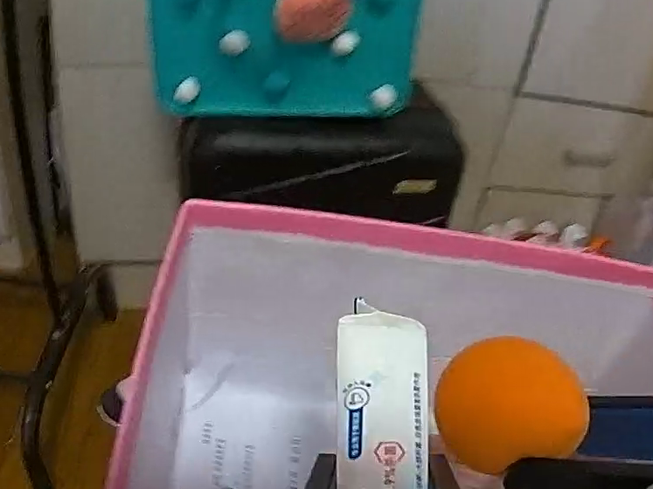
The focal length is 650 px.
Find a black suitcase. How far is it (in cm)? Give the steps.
Pixel: (324, 162)
Opposite edges: (179, 128), (465, 158)
Span in pixels = sqrt((465 - 179)^2 + (158 - 128)^2) = 288 px
Physical span ≈ 35.6 cm
Depth = focal length * physical span / span in pixels = 650 * 35.6 / 288 = 80.3 cm
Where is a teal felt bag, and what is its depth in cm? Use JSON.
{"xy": [284, 27], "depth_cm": 62.3}
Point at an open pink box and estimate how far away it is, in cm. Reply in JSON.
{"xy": [158, 337], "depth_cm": 19.3}
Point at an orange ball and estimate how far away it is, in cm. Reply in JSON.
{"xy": [509, 403], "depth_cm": 16.1}
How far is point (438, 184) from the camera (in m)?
0.813
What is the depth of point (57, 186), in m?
1.060
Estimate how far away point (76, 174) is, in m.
0.936
